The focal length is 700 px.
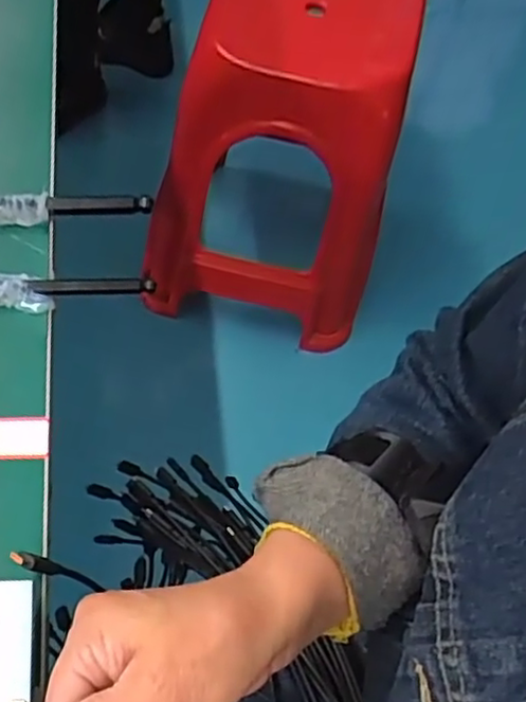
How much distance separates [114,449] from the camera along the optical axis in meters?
1.642

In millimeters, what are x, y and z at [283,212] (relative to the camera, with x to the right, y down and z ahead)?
(32, -291, 1645)

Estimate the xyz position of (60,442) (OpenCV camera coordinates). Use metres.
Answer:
(-0.479, 0.214, 1.590)

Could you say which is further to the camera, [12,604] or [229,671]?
[12,604]

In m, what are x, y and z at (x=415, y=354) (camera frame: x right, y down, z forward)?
(0.076, 0.005, 0.383)

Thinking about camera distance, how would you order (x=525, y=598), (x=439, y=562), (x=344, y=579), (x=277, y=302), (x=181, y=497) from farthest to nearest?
(x=277, y=302), (x=181, y=497), (x=344, y=579), (x=439, y=562), (x=525, y=598)

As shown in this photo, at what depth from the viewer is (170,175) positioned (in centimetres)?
114.8

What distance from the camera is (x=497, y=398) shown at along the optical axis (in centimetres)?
32.4

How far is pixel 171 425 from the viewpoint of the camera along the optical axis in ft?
5.417

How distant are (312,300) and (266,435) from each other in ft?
1.718

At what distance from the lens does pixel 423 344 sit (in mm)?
393

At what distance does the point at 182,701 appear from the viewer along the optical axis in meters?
0.233

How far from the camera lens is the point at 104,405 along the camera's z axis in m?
1.578

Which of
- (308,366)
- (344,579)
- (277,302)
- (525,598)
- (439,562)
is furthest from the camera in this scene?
(308,366)

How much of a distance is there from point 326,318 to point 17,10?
0.830 m

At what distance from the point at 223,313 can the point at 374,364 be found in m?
0.408

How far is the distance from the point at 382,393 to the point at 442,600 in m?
0.135

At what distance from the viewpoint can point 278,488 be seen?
327 mm

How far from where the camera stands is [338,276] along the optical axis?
1.270m

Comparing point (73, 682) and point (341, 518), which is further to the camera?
point (341, 518)

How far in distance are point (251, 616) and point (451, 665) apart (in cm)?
7.4

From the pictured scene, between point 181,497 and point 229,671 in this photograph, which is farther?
point 181,497

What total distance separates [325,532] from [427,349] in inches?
5.08
